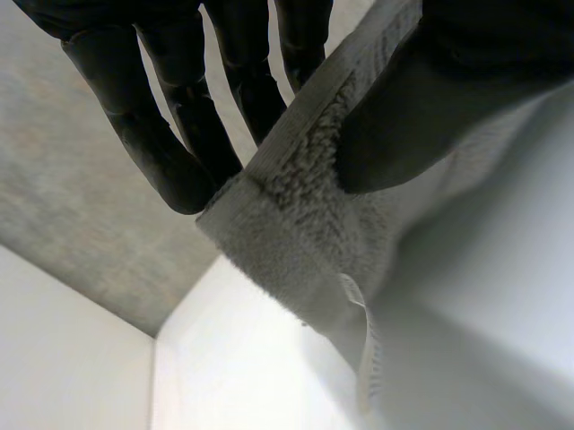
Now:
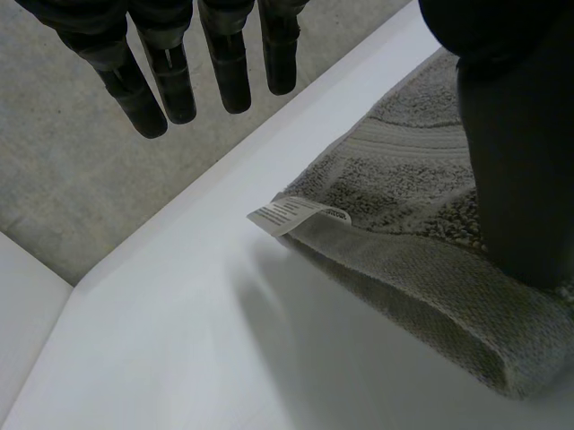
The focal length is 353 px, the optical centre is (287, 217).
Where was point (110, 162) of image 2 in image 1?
[169, 231]
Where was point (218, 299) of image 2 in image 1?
[302, 332]
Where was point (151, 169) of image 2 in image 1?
[201, 231]
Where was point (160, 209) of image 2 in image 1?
[213, 261]
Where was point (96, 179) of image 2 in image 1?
[160, 247]
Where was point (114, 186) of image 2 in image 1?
[174, 250]
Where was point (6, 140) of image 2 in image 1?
[89, 229]
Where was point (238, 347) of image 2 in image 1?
[328, 361]
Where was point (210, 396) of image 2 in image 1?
[320, 392]
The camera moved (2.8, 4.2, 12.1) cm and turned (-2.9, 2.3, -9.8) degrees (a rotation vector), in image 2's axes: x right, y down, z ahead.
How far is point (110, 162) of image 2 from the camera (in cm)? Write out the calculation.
In image 1: (169, 231)
Lens distortion: small
With the camera's turn undone = (169, 231) rotated by (2.9, -2.3, 9.8) degrees = (154, 191)
Disparity in x = 154 − 110 = 44 px
Pixels from centre = 154 − 287 = -133 px
Depth = (focal length × move right − pixels from centre × move ahead) / disparity = (353 × 2.8 − (-133) × 12.1) / 44 = (988.4 − (-1609.3)) / 44 = 2597.7 / 44 = 59.0 cm
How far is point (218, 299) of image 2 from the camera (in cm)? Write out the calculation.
In image 1: (302, 332)
Lens distortion: small
With the camera's turn undone = (302, 332) rotated by (2.9, -2.3, 9.8) degrees = (270, 312)
Disparity in x = 270 − 218 = 52 px
Pixels from centre = 270 − 287 = -17 px
Depth = (focal length × move right − pixels from centre × move ahead) / disparity = (353 × 2.8 − (-17) × 12.1) / 52 = (988.4 − (-205.7)) / 52 = 1194.1 / 52 = 23.0 cm
